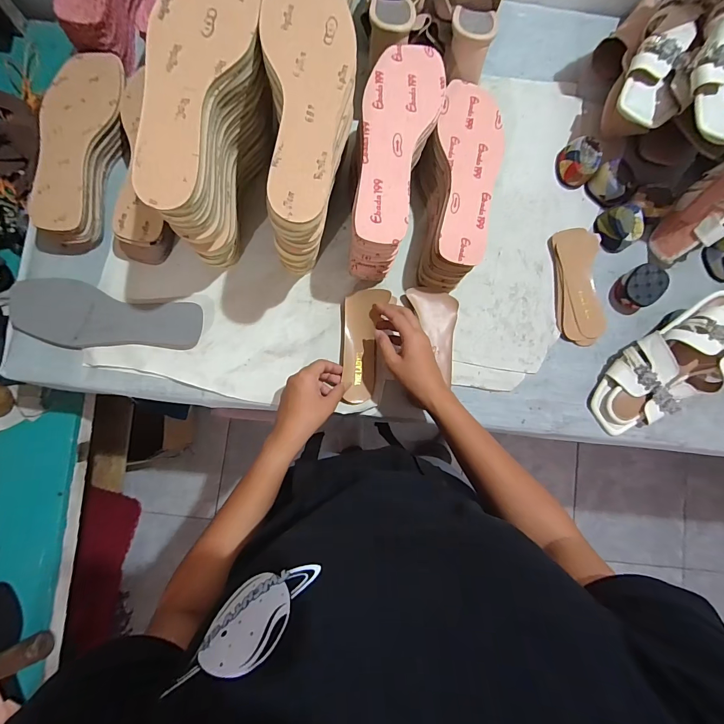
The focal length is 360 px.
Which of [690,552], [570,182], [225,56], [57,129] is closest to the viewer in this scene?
[225,56]

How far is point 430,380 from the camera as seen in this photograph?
423 mm

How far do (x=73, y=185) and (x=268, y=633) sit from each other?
546 millimetres

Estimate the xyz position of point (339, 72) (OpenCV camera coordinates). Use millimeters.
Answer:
(-20, -260, 328)

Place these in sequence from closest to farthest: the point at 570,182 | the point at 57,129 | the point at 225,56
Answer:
the point at 225,56 < the point at 57,129 < the point at 570,182

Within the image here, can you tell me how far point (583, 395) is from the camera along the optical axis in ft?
1.724

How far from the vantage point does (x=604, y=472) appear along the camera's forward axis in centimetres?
125.3

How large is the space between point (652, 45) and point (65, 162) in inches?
29.44

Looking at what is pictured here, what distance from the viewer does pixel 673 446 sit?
527mm

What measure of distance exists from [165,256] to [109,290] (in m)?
0.089

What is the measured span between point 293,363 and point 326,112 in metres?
0.295

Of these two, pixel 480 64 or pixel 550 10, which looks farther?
pixel 550 10

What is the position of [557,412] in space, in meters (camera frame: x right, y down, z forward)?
(0.277, 0.072, 0.517)

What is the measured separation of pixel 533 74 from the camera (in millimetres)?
567

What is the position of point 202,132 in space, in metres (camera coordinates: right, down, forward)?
(-0.141, -0.203, 0.323)

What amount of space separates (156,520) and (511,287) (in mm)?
1191

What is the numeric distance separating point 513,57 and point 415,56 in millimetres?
269

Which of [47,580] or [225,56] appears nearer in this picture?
[225,56]

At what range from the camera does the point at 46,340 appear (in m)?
0.476

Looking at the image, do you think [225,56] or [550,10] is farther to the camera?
[550,10]

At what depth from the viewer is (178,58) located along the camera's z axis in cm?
31.5

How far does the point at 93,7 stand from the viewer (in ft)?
1.479

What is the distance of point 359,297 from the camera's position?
494 millimetres
